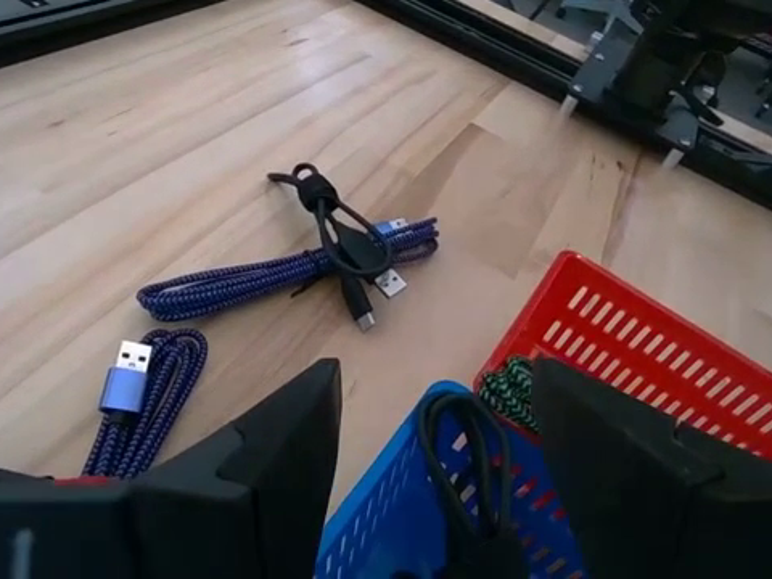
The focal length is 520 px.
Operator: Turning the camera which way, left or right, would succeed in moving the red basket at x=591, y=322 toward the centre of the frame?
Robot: right
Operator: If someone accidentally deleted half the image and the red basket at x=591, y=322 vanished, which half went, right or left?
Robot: right
